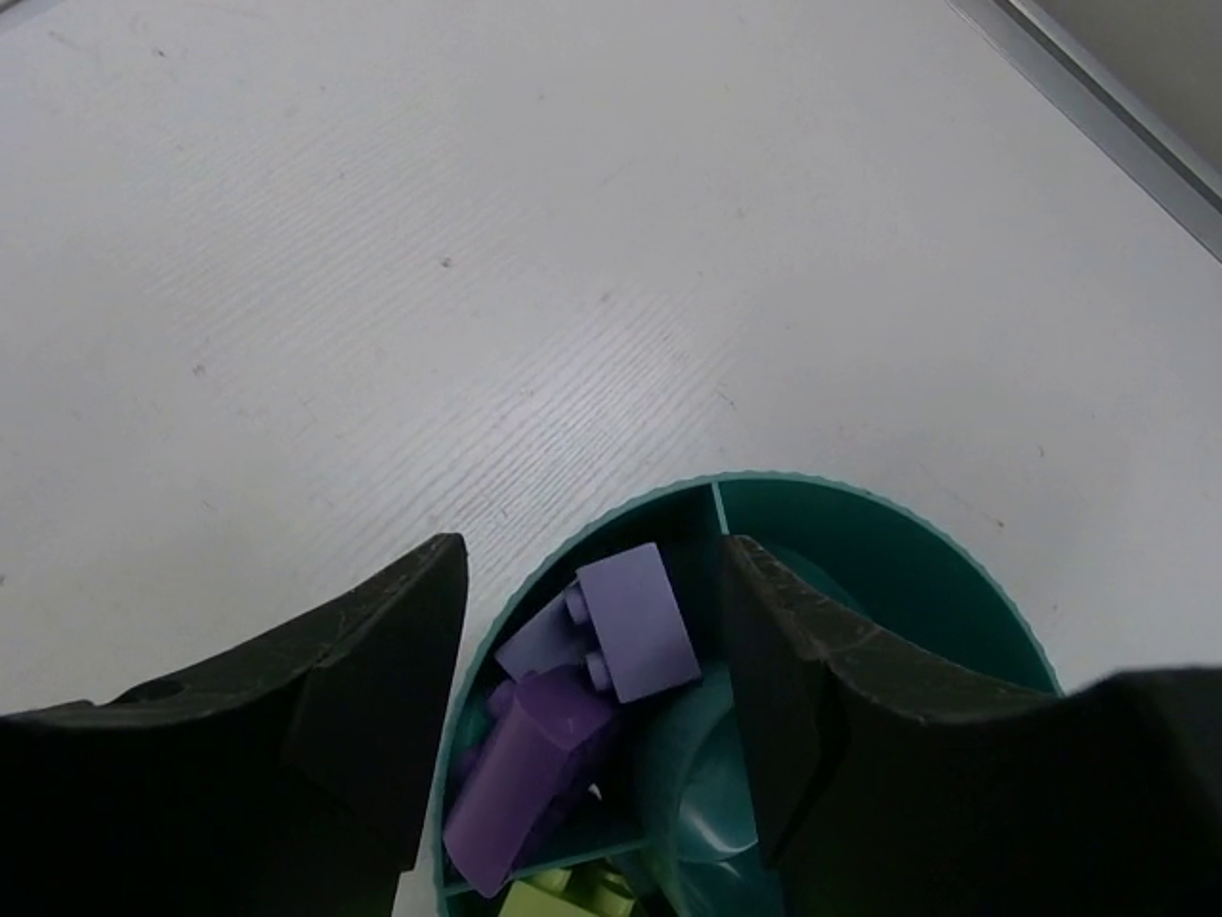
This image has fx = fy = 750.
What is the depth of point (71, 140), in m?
0.263
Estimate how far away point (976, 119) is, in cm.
33.2
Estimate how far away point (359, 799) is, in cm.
9.1
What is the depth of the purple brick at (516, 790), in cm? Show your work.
Real span ≈ 4.6 cm
Edges: (471, 881), (577, 669)
Span in the image = √((577 − 471)² + (881 − 669)²) = 237 px
Distance = focal length × real span ÷ span in the image = 750 × 4.6 ÷ 237 = 14.6 cm
